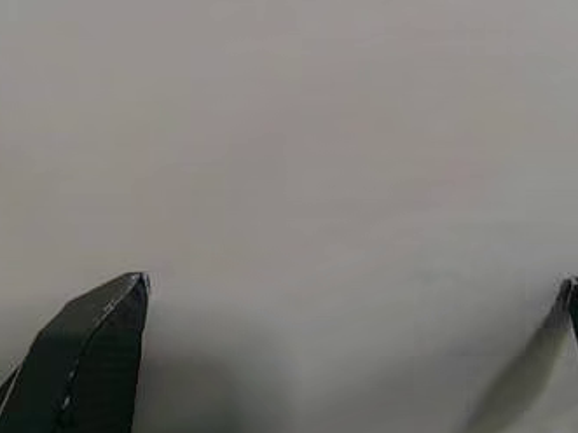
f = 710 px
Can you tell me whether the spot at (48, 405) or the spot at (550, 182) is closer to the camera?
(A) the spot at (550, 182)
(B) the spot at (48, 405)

B

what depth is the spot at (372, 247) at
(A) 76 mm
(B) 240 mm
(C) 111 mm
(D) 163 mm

C

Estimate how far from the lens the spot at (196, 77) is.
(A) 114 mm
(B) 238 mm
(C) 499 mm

A

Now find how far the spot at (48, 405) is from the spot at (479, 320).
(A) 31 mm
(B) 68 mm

B

